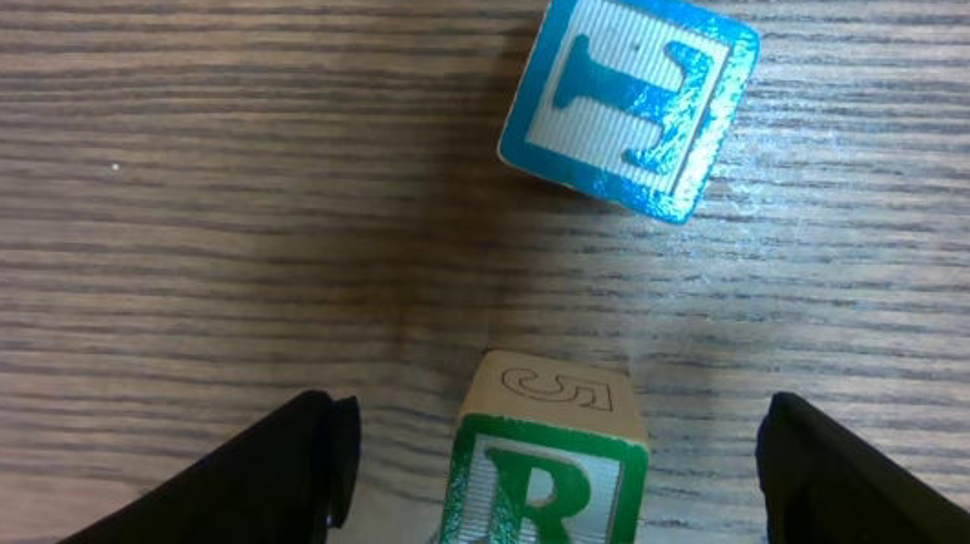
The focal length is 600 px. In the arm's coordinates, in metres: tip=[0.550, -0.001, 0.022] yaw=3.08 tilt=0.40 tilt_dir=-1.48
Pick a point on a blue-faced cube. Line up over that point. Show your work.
Blue-faced cube: at (643, 61)
Where the gripper would land: (527, 427)
Error right in the picture ≈ 0.017 m
Error up in the picture ≈ 0.057 m
Picture right, in the arm's axes = (cos(yaw), sin(yaw)) = (cos(3.08), sin(3.08)) = (-0.998, 0.062)
Picture up, in the arm's axes = (-sin(yaw), cos(yaw)) = (-0.062, -0.998)
Move = error right × picture right + error up × picture up = 0.017 × (-0.998, 0.062) + 0.057 × (-0.062, -0.998) = (-0.021, -0.056) m
Goal = tip + move = (0.550, -0.001) + (-0.021, -0.056) = (0.529, -0.057) m
Length of the move = √((-0.021)² + (-0.056)²) = 0.060 m
Lined up before moving (within 0.02 m)? 0.060 ≥ 0.02, so no
